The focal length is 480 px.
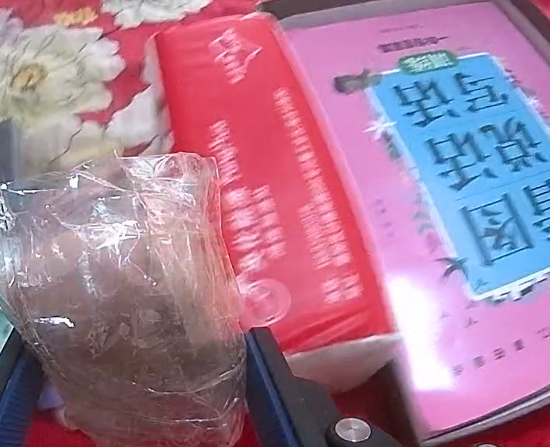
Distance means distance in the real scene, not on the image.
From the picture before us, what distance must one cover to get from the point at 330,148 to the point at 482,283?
119 mm

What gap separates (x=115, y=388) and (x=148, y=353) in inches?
0.48

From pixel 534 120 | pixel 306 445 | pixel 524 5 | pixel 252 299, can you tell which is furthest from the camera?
pixel 524 5

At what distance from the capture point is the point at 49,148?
31.1 cm

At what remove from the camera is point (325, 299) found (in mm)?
161

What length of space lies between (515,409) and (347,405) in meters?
0.088

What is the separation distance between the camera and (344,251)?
0.171 meters

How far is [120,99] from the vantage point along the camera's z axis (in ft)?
1.081

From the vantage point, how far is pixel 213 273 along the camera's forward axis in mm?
100

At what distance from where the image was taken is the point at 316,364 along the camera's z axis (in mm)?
163

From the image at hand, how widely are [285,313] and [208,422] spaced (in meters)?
0.060

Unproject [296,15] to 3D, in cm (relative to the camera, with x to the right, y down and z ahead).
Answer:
(2.3, -15.5, 34.0)

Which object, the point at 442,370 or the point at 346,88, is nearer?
the point at 442,370

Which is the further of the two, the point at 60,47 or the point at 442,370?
the point at 60,47

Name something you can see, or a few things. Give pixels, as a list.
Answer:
- crinkled clear plastic bag (126, 296)

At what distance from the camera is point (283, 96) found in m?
0.208

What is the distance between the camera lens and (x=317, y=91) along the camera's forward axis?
0.316m

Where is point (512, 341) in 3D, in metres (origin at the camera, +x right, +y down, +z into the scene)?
(0.128, 0.059, 0.225)
